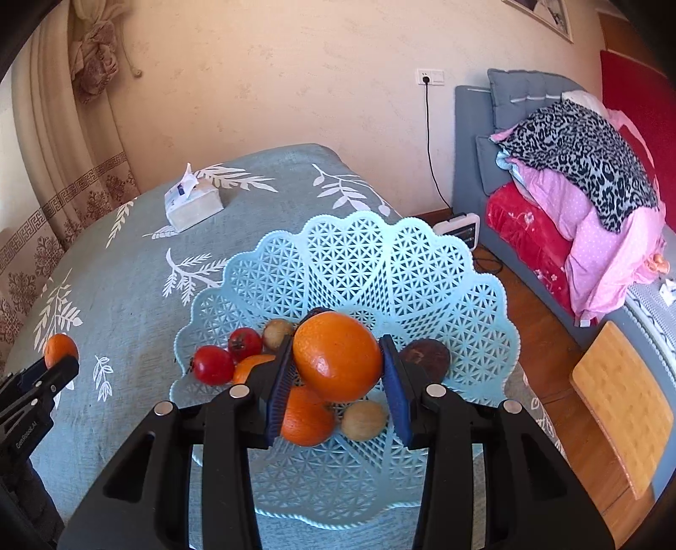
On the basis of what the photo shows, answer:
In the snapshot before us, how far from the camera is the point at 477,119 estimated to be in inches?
41.73

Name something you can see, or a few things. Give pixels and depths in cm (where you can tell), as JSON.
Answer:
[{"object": "wooden board", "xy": [621, 406]}, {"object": "light blue lattice fruit basket", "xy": [380, 262], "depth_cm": 21.2}, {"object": "dark brown fruit", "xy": [427, 358], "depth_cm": 14.2}, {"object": "wooden floor", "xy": [549, 338], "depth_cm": 86.1}]

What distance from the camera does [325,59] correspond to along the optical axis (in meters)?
0.849

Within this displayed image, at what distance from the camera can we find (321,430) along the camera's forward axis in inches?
4.95

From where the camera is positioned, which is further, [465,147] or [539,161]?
[465,147]

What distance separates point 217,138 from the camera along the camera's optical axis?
3.130 ft

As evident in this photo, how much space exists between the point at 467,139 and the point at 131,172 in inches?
67.19

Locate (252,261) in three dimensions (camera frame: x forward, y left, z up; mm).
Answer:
(212, 69, 14)

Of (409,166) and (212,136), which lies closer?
(212,136)

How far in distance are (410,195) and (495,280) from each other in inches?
55.31

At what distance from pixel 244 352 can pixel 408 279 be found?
0.437ft

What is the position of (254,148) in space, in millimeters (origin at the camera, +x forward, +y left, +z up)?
(1038, 362, 587)

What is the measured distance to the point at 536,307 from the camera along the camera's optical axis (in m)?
0.989

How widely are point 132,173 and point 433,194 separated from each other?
1.653m

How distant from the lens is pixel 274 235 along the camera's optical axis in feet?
0.708

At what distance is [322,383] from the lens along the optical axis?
9.9cm

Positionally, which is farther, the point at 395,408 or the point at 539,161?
the point at 539,161

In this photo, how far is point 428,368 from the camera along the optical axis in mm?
138
